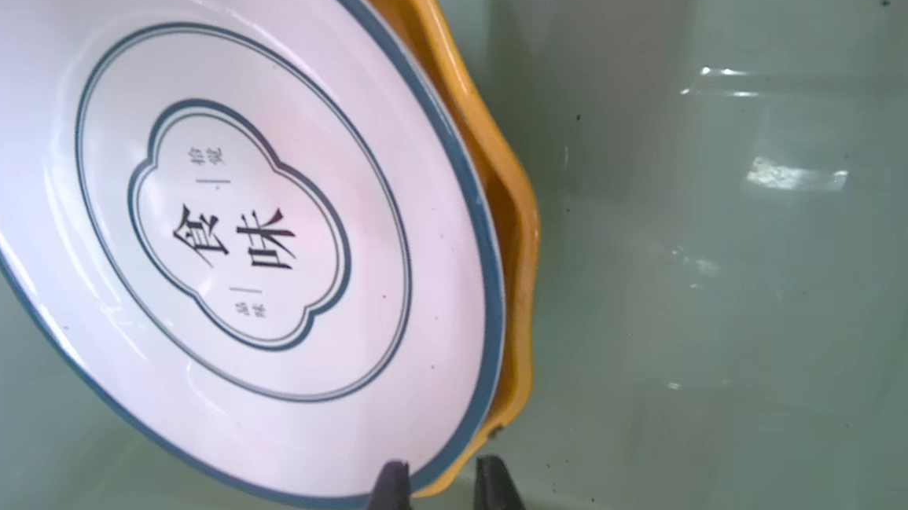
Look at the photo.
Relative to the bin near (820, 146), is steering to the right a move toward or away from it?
toward
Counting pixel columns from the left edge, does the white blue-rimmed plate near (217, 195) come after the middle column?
no
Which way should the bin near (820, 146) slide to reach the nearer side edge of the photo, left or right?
right
